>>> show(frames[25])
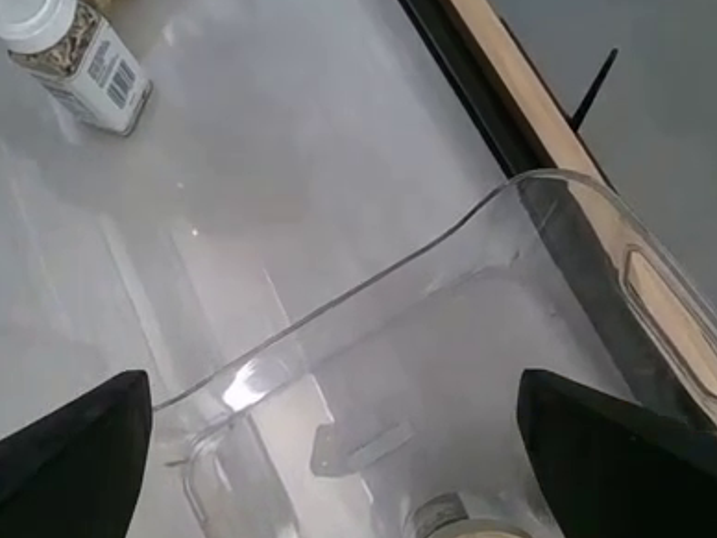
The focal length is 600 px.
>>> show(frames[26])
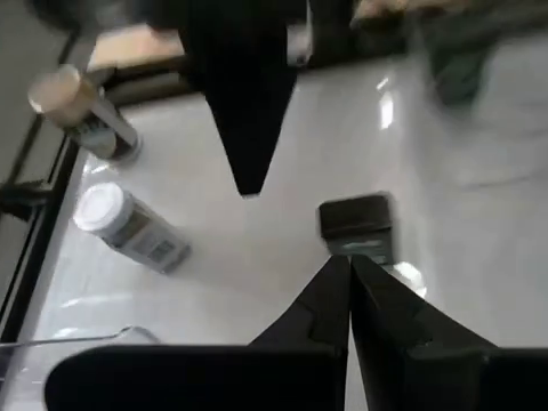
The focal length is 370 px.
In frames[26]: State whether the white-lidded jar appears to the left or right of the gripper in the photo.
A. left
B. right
A. left

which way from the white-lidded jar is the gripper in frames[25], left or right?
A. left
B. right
B. right

